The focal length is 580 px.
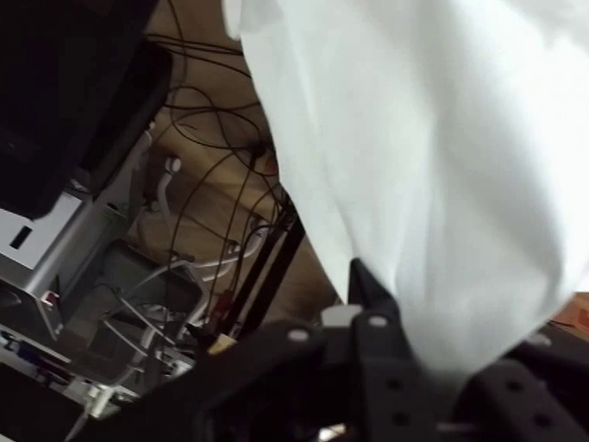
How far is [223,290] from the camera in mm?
2867

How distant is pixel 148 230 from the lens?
9.076ft

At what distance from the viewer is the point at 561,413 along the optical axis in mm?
92

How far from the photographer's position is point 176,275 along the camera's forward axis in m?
2.725

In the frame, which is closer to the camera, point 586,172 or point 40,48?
point 586,172

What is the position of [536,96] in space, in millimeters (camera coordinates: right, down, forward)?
(47, -24, 114)

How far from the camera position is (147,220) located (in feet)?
8.821

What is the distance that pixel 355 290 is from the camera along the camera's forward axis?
15.4 cm

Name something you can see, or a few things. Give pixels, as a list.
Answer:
- tissue (461, 145)

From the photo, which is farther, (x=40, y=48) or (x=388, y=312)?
(x=40, y=48)

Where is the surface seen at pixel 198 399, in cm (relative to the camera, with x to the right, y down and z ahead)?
(-1.7, 3.1, 9.8)

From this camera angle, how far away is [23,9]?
502mm

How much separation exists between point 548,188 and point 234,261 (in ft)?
8.516

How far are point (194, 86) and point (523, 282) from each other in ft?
6.027

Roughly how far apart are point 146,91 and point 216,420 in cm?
169.2

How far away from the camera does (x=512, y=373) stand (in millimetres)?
103

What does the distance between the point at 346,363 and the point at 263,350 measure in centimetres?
1.9
